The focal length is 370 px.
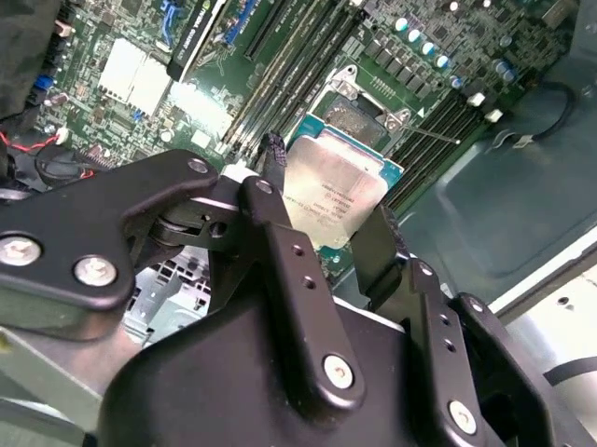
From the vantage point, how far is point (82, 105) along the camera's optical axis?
0.30 metres

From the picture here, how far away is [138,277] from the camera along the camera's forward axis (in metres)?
0.35

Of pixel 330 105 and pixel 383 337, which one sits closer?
pixel 383 337

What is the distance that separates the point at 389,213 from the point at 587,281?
1.187 feet

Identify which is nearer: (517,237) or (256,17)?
(517,237)

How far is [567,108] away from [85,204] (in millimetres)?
286

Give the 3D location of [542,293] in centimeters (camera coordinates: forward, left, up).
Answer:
(19.3, -13.0, -3.9)

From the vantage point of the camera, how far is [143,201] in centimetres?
8.5

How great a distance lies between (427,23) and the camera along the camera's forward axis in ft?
0.86

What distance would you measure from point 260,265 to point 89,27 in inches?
10.90

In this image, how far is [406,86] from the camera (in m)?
0.28

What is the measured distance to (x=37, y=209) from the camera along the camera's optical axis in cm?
6.8

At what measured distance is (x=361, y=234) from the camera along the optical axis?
0.523 feet

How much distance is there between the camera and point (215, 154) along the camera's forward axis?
0.32 metres

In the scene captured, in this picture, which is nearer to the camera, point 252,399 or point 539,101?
point 252,399

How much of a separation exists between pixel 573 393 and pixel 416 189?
232 mm

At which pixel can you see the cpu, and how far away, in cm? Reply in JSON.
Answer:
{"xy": [331, 191], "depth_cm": 15.1}

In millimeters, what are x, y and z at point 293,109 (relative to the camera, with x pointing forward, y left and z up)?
(294, 3, 89)
